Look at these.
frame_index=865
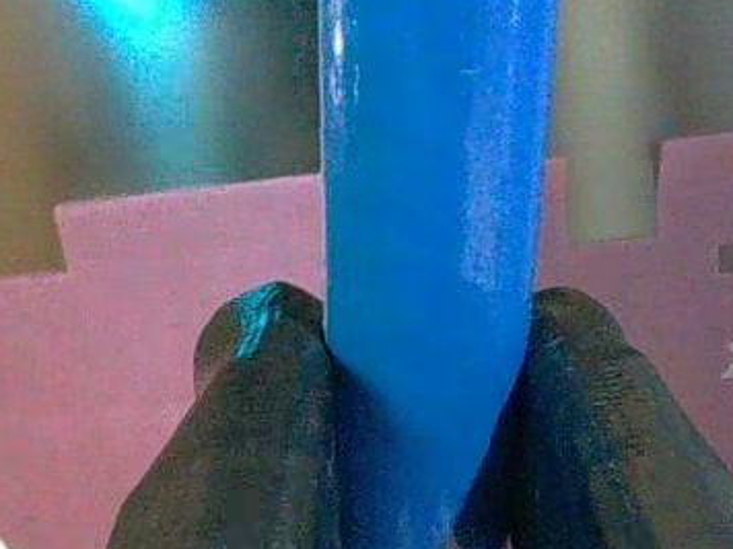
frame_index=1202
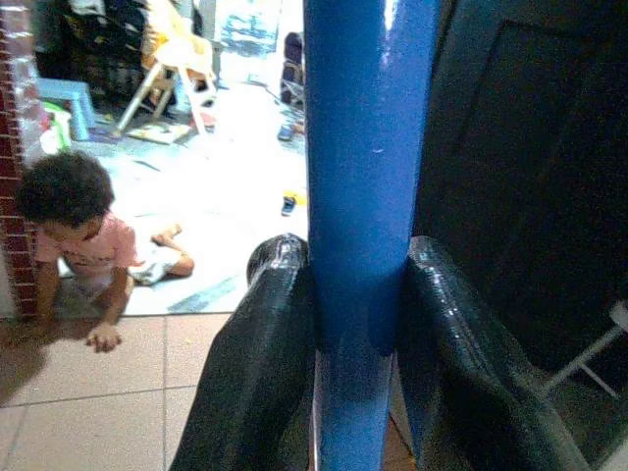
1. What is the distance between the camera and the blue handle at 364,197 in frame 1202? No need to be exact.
3 in
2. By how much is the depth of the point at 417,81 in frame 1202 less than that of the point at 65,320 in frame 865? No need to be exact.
14 in
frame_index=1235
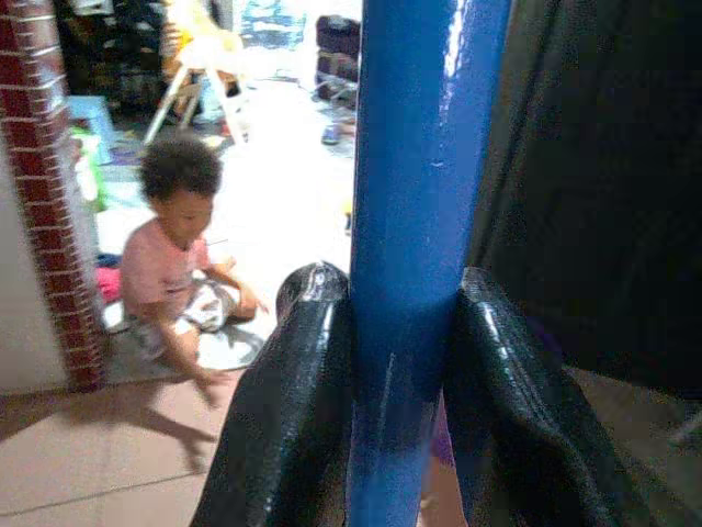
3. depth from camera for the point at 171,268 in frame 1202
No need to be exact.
50 in
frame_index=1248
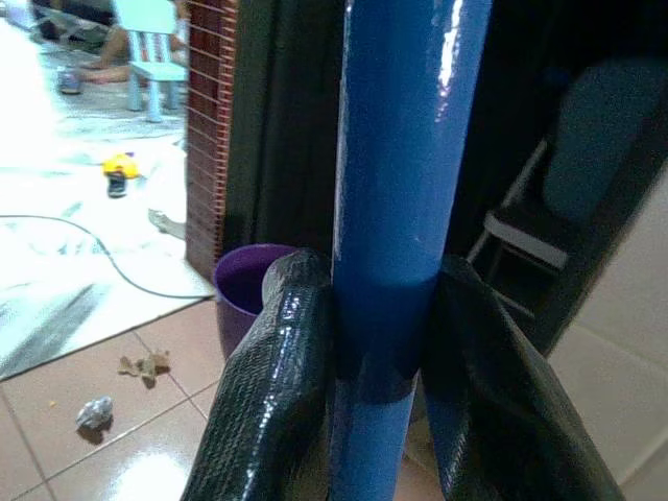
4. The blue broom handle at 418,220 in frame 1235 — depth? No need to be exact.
3 in
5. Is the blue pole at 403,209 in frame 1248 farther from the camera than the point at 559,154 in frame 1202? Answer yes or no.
no
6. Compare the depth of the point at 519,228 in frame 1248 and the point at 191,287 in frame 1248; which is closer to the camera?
the point at 519,228 in frame 1248
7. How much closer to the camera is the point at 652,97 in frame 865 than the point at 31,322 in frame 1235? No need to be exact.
18 in
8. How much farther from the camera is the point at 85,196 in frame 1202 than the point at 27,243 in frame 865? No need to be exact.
17 in
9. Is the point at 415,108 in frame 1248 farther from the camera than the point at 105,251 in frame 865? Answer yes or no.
no
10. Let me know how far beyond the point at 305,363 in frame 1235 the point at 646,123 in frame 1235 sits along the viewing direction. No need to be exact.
34 in
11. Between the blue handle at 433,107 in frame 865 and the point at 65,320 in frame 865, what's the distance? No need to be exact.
16 in
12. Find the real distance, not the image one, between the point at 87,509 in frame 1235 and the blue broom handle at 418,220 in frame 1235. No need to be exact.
37 in
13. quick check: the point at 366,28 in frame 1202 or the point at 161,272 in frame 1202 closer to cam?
the point at 366,28 in frame 1202
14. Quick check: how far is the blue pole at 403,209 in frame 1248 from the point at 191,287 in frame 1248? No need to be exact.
47 in
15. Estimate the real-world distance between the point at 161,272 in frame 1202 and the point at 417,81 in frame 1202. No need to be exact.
51 in
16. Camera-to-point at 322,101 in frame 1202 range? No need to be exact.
3 in
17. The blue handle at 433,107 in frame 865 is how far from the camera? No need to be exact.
3 in
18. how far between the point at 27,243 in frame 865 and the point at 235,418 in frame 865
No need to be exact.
15 in
